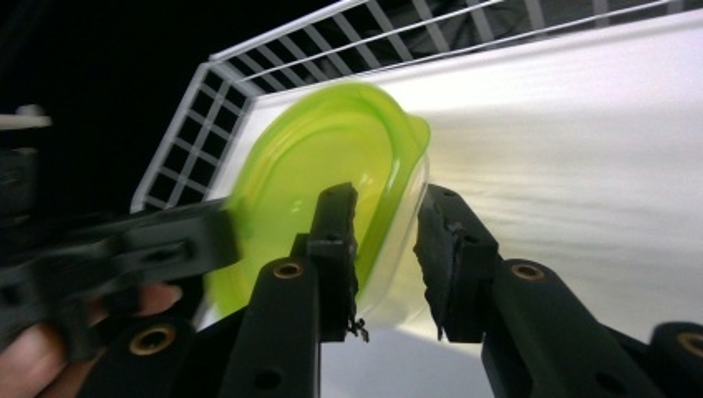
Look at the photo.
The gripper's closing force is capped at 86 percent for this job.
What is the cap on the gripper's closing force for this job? The closing force is capped at 86 percent.
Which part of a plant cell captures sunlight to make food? The chloroplast
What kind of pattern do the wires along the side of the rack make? The wires cross to make an open grid pattern.
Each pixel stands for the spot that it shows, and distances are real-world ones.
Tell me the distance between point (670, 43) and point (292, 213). About 0.241 metres.
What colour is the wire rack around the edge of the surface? The wire rack is white.
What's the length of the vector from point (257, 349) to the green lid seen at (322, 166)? About 0.121 metres.
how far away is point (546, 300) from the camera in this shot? About 0.062 metres.
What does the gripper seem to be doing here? It seems to be picking up or placing a plastic container in a white wire rack.
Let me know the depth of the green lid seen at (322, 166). About 0.168 metres.
